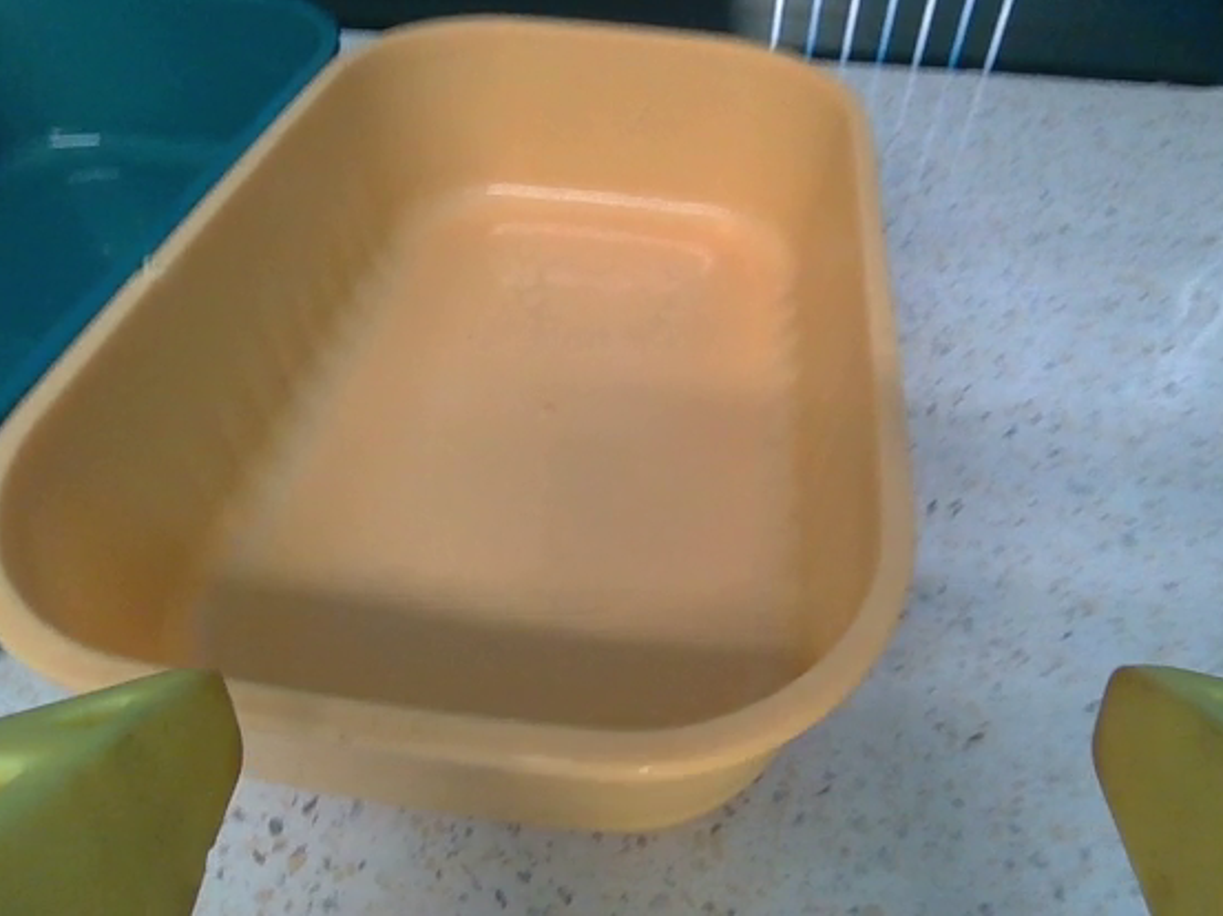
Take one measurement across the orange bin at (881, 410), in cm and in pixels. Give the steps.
Real span ~ 16.3 cm
Edges: (54, 367), (907, 462)
Span in the image = sqrt((907 - 54)**2 + (462 - 367)**2) = 858 px
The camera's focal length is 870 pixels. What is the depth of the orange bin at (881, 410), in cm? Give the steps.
Depth = focal length * real span / span in the image = 870 * 16.3 / 858 = 16.5 cm
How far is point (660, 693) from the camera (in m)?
0.190
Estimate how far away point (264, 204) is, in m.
0.225
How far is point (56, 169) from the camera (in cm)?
32.5
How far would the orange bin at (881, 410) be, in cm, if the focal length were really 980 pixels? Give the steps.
Depth = focal length * real span / span in the image = 980 * 16.3 / 858 = 18.6 cm
